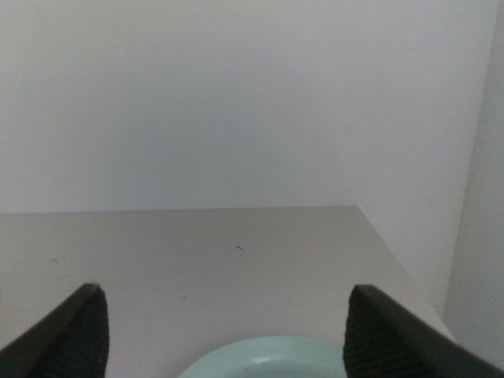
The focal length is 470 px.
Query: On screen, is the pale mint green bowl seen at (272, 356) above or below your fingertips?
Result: Below
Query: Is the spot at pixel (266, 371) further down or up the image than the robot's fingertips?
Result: Down
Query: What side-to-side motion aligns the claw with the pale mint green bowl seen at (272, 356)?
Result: Right: 4.5 centimeters
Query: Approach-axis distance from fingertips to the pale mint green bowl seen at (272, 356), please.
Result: 19.9 centimeters
